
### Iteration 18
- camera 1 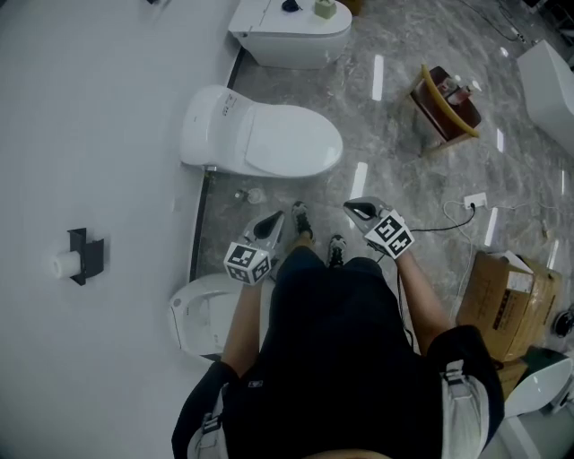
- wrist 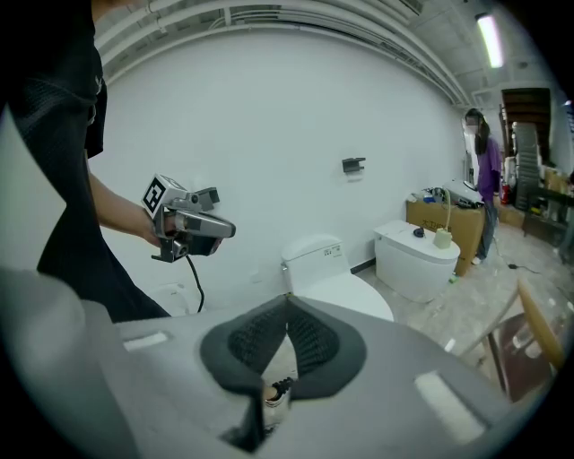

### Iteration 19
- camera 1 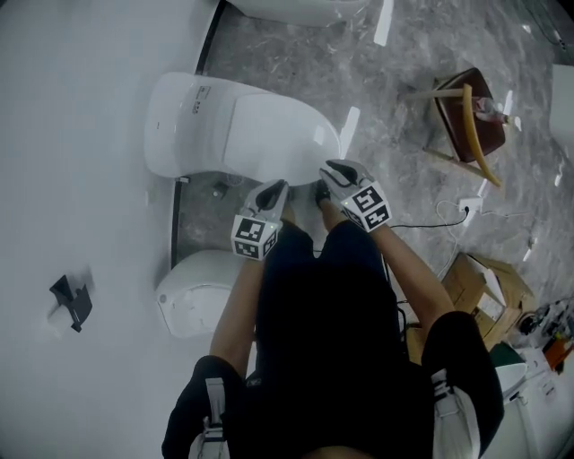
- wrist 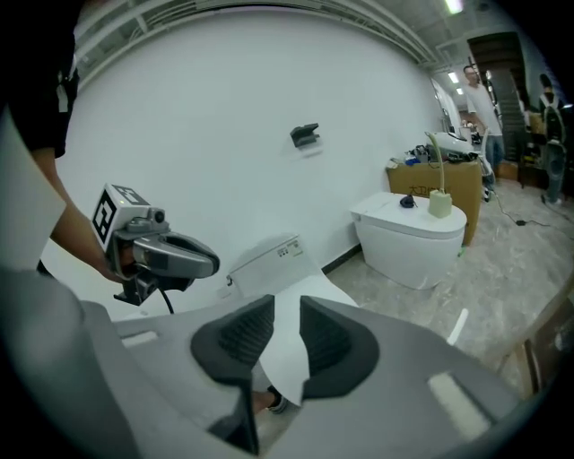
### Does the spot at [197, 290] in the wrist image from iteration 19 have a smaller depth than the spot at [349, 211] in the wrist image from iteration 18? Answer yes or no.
Yes.

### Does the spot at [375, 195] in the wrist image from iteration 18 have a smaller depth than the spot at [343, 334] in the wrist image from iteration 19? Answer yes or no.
No.

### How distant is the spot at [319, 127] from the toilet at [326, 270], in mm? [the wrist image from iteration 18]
1038 millimetres.

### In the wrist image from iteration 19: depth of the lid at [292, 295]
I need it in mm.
557 millimetres.

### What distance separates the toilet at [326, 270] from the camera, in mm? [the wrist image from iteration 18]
806 millimetres.

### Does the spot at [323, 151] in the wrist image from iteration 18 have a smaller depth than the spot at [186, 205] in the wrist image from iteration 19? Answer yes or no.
No.

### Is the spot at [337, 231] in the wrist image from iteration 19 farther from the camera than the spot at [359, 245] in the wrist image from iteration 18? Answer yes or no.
No.

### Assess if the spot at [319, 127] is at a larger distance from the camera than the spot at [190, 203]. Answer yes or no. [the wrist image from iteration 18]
Yes.

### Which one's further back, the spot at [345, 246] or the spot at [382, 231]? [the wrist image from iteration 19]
The spot at [345, 246].

